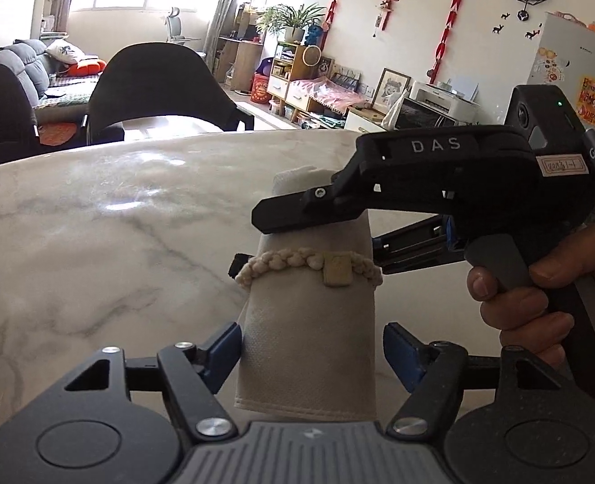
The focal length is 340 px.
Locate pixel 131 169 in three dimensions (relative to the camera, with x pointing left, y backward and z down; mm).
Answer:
(179, -323, -78)

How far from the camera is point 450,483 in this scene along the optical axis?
4.0cm

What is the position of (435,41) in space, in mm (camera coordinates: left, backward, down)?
(-1060, -2115, -1580)

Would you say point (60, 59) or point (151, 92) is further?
point (60, 59)

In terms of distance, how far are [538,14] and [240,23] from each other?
164.67 inches

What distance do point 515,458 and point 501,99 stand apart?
8.146 ft

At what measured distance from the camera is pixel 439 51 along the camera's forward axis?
2111 mm

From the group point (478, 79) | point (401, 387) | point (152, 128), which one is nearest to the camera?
point (401, 387)

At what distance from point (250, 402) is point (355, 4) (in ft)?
11.384

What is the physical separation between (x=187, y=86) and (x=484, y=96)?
2.009 m

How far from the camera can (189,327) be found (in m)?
0.187

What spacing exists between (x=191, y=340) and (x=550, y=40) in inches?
76.69

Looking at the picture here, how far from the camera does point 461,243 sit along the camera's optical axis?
16.4cm

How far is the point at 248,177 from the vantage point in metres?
0.363

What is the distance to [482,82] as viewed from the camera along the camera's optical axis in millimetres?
1924

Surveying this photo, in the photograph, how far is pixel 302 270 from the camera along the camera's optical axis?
0.481 feet

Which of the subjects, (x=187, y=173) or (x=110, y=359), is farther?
(x=187, y=173)

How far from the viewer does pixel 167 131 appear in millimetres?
2473

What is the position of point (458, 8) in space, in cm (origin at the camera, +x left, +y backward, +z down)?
(-119.7, -186.7, -178.7)

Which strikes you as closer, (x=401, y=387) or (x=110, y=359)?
(x=110, y=359)

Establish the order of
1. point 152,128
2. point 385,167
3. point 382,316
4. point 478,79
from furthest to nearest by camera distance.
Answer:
point 152,128 > point 478,79 > point 382,316 > point 385,167

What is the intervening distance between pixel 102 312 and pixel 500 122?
2.451 metres

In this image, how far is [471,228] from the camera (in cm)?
15.3
